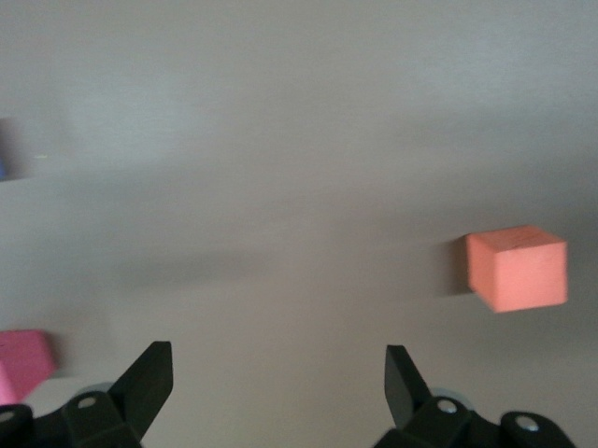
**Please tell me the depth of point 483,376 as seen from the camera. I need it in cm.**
Approximately 41.8 centimeters.

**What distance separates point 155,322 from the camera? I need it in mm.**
Approximately 414 millimeters.

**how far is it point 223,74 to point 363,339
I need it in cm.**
Approximately 31.4 centimeters.

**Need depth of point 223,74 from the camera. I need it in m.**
Approximately 0.337 meters.

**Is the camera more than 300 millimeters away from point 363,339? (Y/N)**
Y.

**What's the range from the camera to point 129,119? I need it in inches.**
Approximately 13.9 inches.

